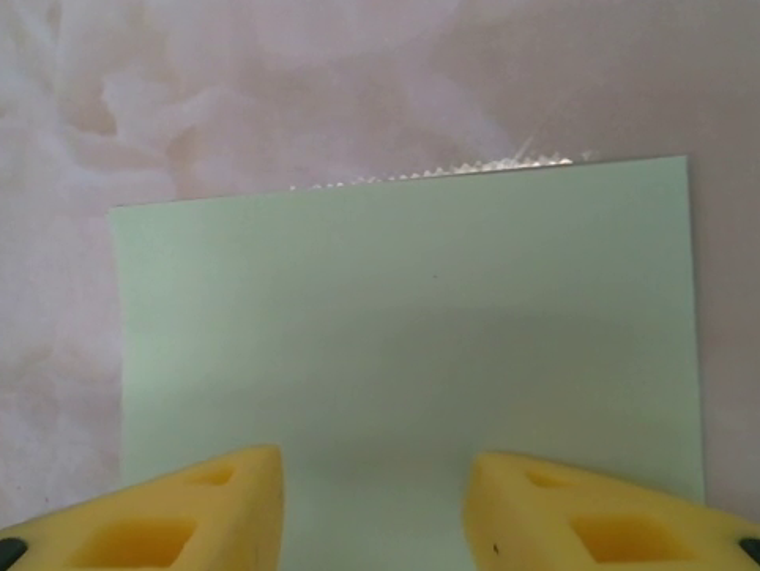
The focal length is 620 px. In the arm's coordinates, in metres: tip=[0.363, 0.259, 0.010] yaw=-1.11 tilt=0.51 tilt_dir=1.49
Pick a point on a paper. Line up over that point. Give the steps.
Paper: pixel (390, 332)
Going straight down, the gripper lands at: (396, 463)
Error right in the picture: about 0.000 m
Error up in the picture: about 0.022 m
Picture right, in the arm's axes = (cos(yaw), sin(yaw)) = (cos(-1.11), sin(-1.11)) = (0.445, -0.896)
Picture up, in the arm's axes = (-sin(yaw), cos(yaw)) = (0.896, 0.445)
Move = error right * picture right + error up * picture up = 0.000 * (0.445, -0.896) + 0.022 * (0.896, 0.445) = (0.020, 0.010) m
New position = tip + move = (0.363, 0.259) + (0.020, 0.010) = (0.383, 0.269) m
Length of the move = sqrt(0.020^2 + 0.010^2) = 0.022 m
Lined up before the move (within 0.02 m)? 0.022 >= 0.02, so no
